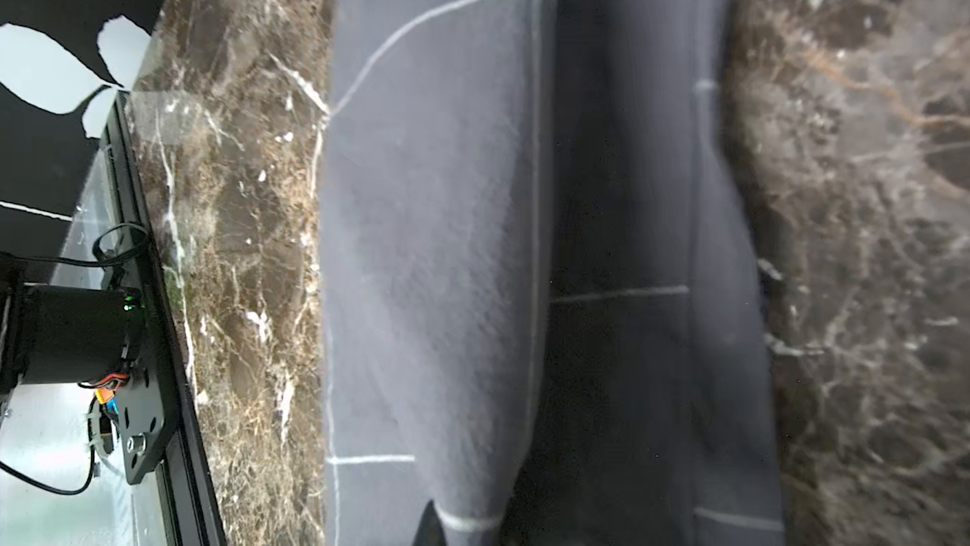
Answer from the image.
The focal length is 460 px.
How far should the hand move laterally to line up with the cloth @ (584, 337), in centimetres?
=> I'd say 2.9 centimetres right.
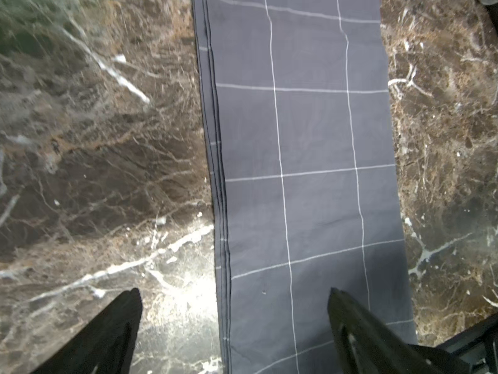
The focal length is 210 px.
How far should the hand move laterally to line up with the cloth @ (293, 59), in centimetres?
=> I'd say 6.0 centimetres right.
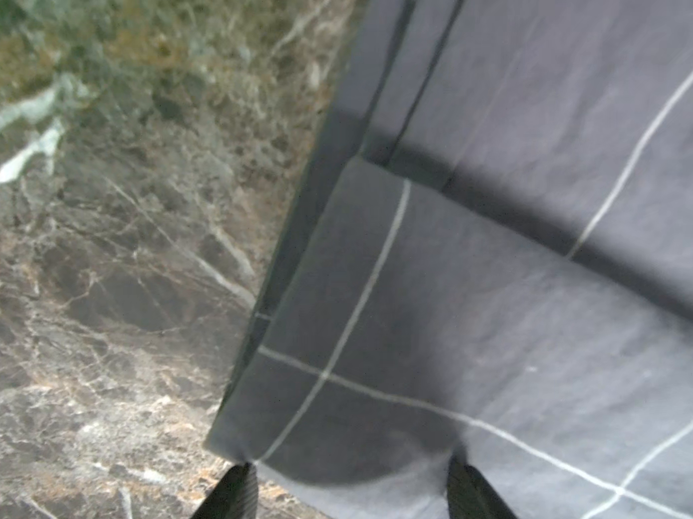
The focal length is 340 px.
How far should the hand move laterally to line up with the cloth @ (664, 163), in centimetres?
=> I'd say 6.8 centimetres right.
